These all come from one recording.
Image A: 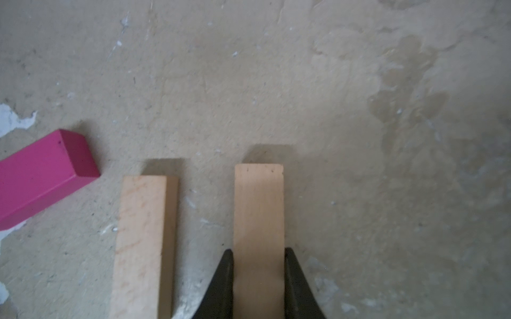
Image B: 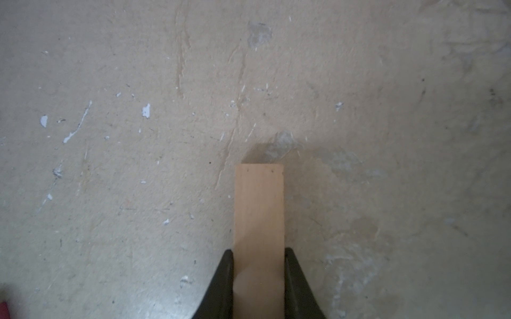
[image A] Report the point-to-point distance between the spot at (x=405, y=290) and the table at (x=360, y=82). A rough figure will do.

about 0.11 m

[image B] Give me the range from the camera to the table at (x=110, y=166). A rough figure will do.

about 0.11 m

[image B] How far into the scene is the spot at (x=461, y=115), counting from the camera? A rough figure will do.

about 0.10 m

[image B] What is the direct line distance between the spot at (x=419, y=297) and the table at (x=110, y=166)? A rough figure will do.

about 0.19 m

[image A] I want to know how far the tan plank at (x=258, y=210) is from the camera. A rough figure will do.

about 0.09 m

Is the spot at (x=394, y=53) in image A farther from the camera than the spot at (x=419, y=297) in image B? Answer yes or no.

yes

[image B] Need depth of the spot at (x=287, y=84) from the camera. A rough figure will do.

about 0.11 m

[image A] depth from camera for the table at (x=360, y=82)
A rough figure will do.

about 0.11 m

